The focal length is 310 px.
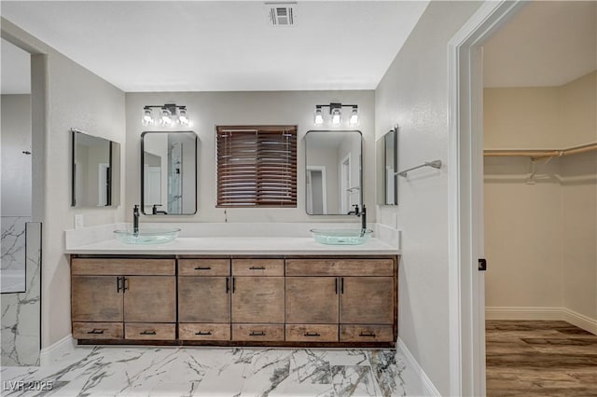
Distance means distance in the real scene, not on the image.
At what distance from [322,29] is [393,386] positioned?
2.49 m

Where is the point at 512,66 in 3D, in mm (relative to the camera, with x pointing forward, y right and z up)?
(2732, 1888, 1164)

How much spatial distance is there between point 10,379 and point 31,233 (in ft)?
3.34

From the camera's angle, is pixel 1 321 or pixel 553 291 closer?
pixel 1 321

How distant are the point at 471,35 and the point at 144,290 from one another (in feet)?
9.32

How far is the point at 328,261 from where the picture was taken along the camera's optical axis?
2.56m

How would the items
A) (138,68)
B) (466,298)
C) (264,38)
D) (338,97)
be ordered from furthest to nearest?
(338,97), (138,68), (264,38), (466,298)

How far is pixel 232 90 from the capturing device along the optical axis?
3332 mm

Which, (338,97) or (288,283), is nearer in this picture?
(288,283)

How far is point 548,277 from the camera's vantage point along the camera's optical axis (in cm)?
321

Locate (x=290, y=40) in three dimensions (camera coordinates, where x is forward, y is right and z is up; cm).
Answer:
(231, -6, 118)

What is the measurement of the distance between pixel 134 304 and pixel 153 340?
34 cm

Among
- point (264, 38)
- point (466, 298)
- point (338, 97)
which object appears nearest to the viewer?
point (466, 298)

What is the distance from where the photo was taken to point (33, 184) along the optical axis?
2.35m

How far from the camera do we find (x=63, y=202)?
8.34 feet

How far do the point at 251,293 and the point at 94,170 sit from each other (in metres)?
1.86

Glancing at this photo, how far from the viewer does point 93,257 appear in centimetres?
260

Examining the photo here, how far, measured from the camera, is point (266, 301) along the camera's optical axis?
8.42ft

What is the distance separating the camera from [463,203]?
155 cm

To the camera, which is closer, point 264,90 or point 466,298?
point 466,298

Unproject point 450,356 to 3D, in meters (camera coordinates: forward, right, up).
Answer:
(1.65, 0.81, -0.84)

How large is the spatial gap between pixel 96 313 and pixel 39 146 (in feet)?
4.62

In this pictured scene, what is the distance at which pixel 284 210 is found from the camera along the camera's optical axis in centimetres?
336
